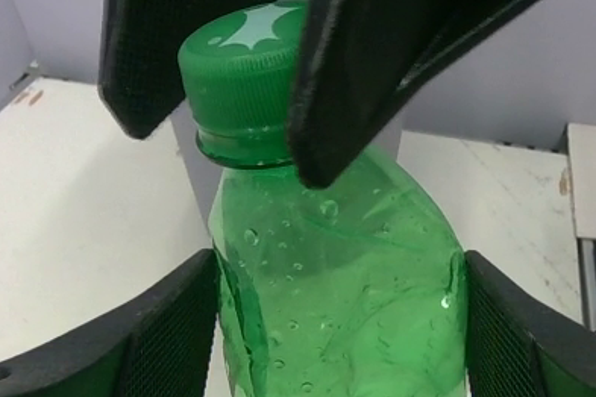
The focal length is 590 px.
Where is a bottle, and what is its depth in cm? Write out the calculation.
Position in the image: (329, 358)
Opposite edges: (218, 300), (462, 261)
Span in the image = √((462 − 218)² + (300 − 261)²) = 247 px
Real span ≈ 5.7 cm
Depth = focal length × real span / span in the image = 590 × 5.7 / 247 = 13.6 cm
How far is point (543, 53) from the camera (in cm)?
68.3
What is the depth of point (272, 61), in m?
0.10
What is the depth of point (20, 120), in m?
0.72
